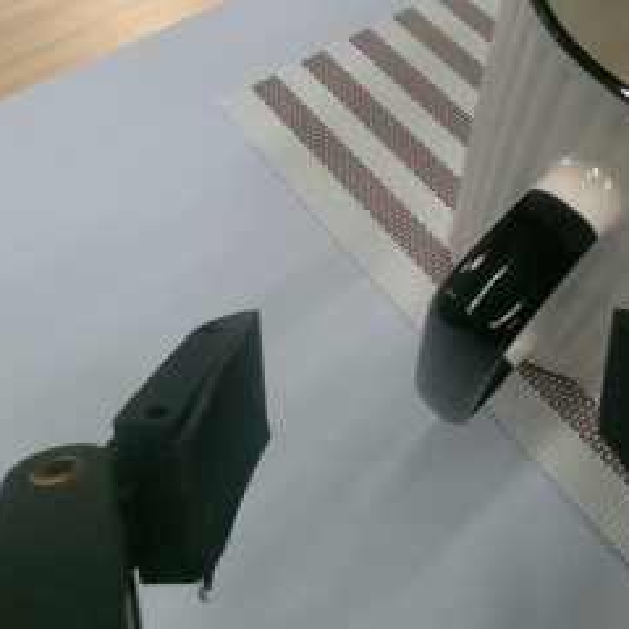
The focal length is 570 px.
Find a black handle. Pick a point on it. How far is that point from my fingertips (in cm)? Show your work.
Where the fingertips would meet: pixel (428, 352), depth ≈ 11.4 cm
Black handle: pixel (499, 307), depth ≈ 8.5 cm
Ahead = object depth − fingertip depth = 8.5 − 11.4 = -2.9 cm
Right of the fingertips ≈ 0.8 cm
Down from the fingertips ≈ -0.9 cm
Straight-line distance = √(ahead² + right² + down²) = √((-2.9)² + 0.8² + (-0.9)²) = 3.1 cm
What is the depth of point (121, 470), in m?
0.07
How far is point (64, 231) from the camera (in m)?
0.18
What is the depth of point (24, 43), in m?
0.24
